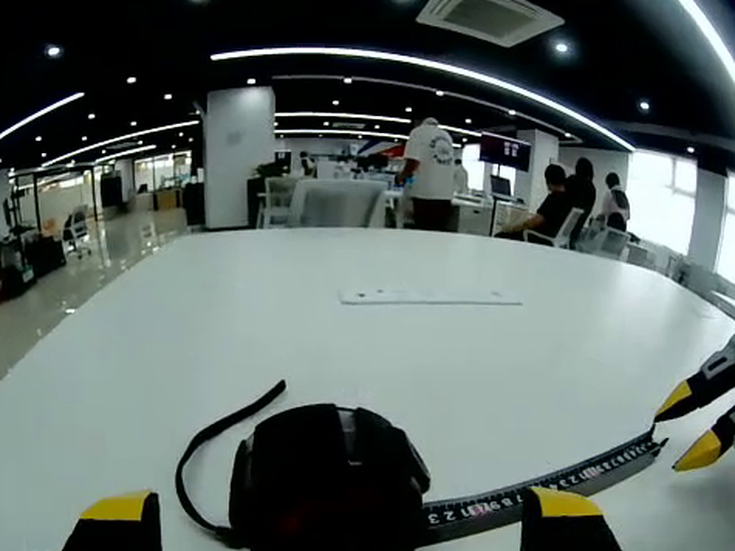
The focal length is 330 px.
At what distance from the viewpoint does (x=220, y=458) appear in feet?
0.577

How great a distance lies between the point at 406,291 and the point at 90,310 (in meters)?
0.500

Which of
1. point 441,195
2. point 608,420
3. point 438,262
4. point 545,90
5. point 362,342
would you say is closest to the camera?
point 608,420

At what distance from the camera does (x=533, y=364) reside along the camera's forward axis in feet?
1.036

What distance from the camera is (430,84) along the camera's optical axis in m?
4.846

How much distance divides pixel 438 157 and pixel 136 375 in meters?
2.842

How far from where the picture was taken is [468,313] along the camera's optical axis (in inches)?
17.17

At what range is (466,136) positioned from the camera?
19.881ft

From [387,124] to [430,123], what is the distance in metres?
3.690

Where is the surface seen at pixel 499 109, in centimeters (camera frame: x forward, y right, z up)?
(543.7, 249.4, 331.9)

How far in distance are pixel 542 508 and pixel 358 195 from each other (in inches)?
49.22

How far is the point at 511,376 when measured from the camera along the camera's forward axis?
0.292 m

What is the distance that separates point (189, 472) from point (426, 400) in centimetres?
19.1

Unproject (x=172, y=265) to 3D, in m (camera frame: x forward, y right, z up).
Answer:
(0.590, -0.395, 0.035)

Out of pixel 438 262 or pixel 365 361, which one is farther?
pixel 438 262

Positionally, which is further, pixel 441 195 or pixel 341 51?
pixel 341 51

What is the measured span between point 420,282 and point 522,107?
614.7 centimetres

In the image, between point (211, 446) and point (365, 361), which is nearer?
point (211, 446)

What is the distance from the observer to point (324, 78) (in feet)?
15.639

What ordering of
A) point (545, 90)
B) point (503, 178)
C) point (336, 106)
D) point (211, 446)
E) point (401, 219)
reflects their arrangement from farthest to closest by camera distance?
point (336, 106) > point (545, 90) > point (503, 178) > point (401, 219) > point (211, 446)

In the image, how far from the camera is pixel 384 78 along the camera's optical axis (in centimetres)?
476.8

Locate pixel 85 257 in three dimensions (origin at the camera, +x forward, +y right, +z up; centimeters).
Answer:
(346.4, -400.8, 48.8)

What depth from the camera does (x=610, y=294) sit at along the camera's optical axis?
62.3cm
